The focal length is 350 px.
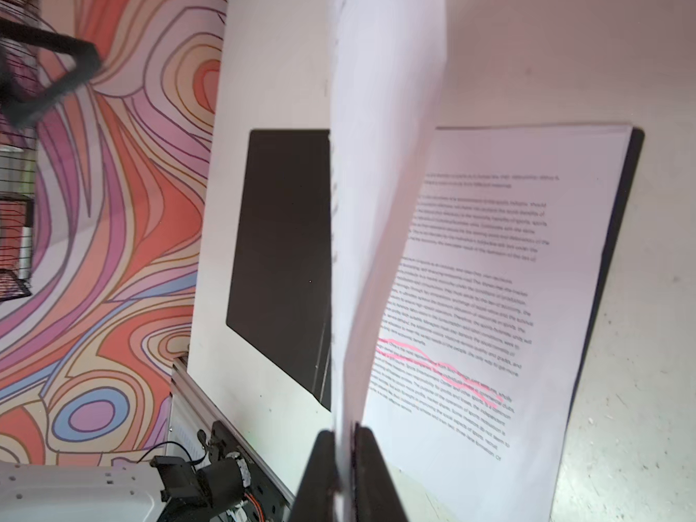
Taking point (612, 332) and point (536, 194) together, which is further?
point (536, 194)

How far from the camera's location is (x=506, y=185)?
285mm

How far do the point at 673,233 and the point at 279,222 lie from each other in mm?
410

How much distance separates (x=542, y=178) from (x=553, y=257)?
0.057 m

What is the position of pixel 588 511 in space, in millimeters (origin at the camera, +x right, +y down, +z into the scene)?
(166, 162, 249)

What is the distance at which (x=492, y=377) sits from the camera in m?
0.292

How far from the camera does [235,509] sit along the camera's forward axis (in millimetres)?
548

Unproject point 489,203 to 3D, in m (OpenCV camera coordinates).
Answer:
(0.119, -0.046, 0.294)

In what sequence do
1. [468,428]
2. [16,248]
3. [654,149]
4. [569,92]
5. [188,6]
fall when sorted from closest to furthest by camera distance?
[654,149]
[569,92]
[468,428]
[16,248]
[188,6]

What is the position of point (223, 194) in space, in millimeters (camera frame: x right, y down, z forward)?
(-226, -113, 622)

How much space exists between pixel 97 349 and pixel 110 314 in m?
0.064

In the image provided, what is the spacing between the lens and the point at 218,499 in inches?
19.29

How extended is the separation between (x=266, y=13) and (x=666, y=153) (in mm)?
547

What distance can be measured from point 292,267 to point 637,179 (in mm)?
365

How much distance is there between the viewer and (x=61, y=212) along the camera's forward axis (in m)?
0.575

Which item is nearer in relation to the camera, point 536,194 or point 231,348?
point 536,194

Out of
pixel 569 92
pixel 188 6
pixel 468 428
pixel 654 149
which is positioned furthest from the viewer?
pixel 188 6

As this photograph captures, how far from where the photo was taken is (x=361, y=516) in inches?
2.66

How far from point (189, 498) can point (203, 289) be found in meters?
0.325

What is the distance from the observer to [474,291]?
30.3 cm

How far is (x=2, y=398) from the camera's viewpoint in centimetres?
56.9

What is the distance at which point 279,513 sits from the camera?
1.550 feet

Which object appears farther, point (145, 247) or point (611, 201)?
point (145, 247)
